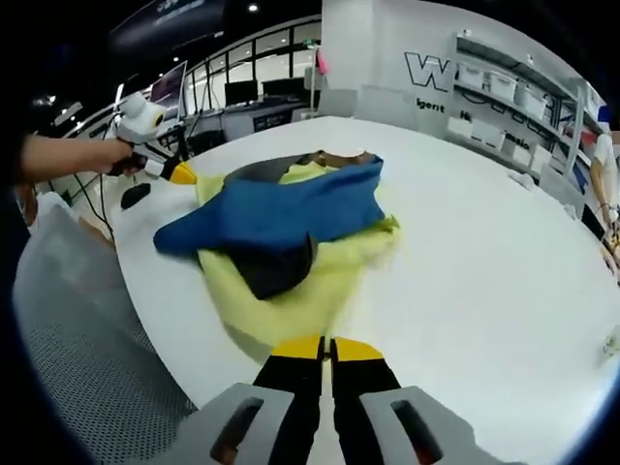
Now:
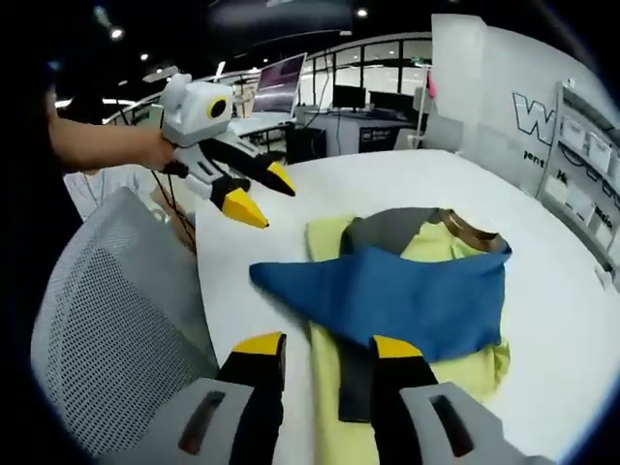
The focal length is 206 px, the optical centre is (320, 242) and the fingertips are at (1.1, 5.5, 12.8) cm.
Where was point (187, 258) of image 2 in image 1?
[109, 253]
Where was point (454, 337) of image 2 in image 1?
[334, 222]
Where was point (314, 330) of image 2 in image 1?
[203, 257]
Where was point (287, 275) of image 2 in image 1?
[180, 228]
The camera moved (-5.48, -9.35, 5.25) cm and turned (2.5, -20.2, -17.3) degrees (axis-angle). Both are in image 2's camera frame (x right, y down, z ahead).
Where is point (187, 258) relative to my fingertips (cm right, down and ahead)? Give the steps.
In image 1: (109, 253)
Lens distortion: too large to triangulate
Estimated depth ≈ 26.8 cm
Right of the camera ≈ -20.6 cm
Down from the camera ≈ 2.5 cm
Offset = (right, down, depth) − fingertips = (-20.6, 2.5, 26.8) − (1.1, 5.5, 12.8) = (-21.7, -3.0, 14.0) cm
Would the fingertips close on that exact spot? no
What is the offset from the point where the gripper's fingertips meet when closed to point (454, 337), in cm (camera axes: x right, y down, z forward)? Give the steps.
In image 1: (334, 222)
Lens distortion: too large to triangulate
Estimated depth ≈ 16.6 cm
Right of the camera ≈ 14.2 cm
Down from the camera ≈ 10.1 cm
Offset = (right, down, depth) − fingertips = (14.2, 10.1, 16.6) − (1.1, 5.5, 12.8) = (13.1, 4.6, 3.8) cm
Would the fingertips close on that exact spot? no
